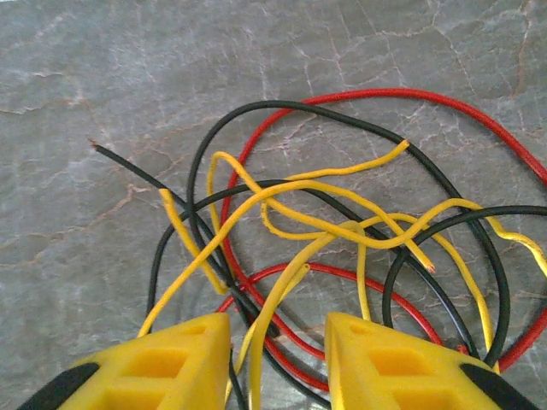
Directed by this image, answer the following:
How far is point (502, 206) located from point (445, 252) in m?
0.03

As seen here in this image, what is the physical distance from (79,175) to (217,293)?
10.7cm

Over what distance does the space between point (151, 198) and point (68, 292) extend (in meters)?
0.08

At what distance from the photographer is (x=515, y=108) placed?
0.13 meters

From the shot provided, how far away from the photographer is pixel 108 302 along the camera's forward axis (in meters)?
0.18

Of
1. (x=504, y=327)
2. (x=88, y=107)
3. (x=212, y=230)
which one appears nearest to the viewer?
(x=504, y=327)

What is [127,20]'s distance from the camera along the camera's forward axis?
184 mm

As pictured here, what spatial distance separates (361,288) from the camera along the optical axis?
13.8 cm

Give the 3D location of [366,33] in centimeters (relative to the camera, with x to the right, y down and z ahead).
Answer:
(3.9, -7.4, 14.5)

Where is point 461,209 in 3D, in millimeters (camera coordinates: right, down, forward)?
(73, 3, 131)

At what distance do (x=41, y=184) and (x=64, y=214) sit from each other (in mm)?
26

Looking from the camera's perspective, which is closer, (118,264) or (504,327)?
(504,327)

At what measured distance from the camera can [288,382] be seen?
0.485 ft

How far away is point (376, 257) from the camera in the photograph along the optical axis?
0.14 m

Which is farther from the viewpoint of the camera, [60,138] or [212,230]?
[60,138]

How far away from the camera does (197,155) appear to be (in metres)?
0.15

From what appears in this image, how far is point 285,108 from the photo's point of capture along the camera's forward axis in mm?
151

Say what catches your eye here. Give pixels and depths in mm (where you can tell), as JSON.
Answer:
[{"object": "desk", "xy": [77, 68], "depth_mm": 193}, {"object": "yellow strand", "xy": [258, 340]}, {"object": "cables", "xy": [350, 229]}]
